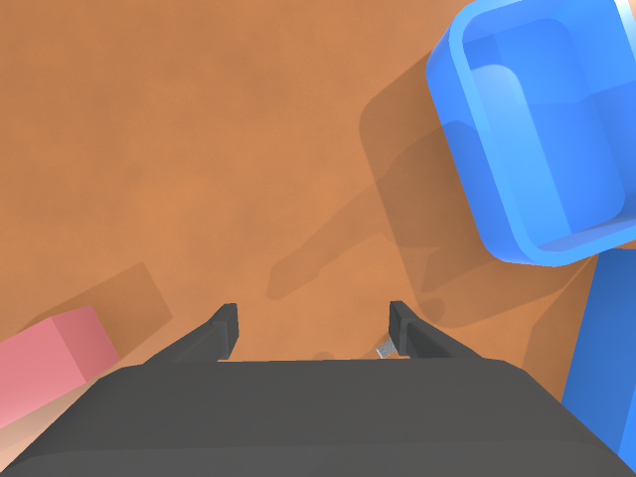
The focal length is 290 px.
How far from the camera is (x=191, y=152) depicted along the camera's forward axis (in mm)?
170

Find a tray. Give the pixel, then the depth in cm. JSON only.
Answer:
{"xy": [542, 123], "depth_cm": 17.8}

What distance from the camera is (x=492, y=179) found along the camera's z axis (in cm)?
15.1

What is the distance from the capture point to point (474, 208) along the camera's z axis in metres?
0.174

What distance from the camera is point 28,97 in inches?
6.53

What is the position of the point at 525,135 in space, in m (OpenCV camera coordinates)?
(0.125, -0.062, 0.177)

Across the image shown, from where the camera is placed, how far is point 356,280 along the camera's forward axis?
17.4 cm

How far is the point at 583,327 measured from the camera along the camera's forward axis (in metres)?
0.178

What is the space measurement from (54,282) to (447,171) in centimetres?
23.7

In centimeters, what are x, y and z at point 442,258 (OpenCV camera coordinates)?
(7.5, 1.2, 17.7)

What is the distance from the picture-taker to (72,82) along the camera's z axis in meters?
0.167

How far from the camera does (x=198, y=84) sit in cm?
17.1

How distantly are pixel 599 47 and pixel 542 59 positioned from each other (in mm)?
27

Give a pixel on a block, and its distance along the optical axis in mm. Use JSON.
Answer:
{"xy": [52, 361], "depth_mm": 139}

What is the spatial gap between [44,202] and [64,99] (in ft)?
0.194

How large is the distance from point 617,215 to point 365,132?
163 millimetres
